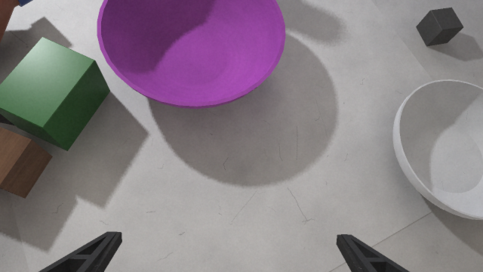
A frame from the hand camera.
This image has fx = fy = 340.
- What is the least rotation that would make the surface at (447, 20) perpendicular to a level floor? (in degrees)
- About 90 degrees
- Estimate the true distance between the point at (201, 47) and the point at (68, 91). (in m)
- About 0.122 m
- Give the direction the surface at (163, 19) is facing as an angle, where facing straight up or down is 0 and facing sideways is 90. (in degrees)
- About 37 degrees
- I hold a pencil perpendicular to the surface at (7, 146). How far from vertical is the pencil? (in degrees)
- About 0 degrees
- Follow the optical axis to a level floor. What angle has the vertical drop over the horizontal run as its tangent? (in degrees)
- About 67 degrees
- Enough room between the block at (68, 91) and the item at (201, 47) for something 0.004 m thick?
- Yes
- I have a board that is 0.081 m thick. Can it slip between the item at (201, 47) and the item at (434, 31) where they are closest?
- Yes
